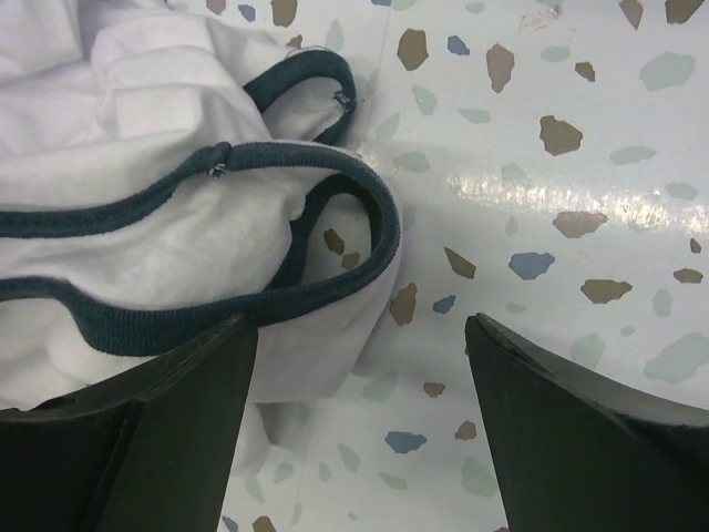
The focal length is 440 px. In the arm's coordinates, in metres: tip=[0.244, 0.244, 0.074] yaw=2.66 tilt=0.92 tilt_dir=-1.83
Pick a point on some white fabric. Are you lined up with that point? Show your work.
White fabric: pixel (116, 88)
Spot straight below the gripper: (398, 311)
Gap right in the image ~ -0.100 m
Gap up in the image ~ 0.093 m
Image right, in the arm's axes = (cos(yaw), sin(yaw)) = (cos(2.66), sin(2.66)) = (-0.886, 0.463)
Image up, in the arm's axes = (-sin(yaw), cos(yaw)) = (-0.463, -0.886)
Move = gap right * image right + gap up * image up = -0.100 * (-0.886, 0.463) + 0.093 * (-0.463, -0.886) = (0.046, -0.129) m
New position = tip + move = (0.244, 0.244) + (0.046, -0.129) = (0.290, 0.115) m
Length of the move = sqrt(0.046**2 + (-0.129)**2) = 0.137 m
Lined up (within 0.02 m)? 0.137 >= 0.02, so no
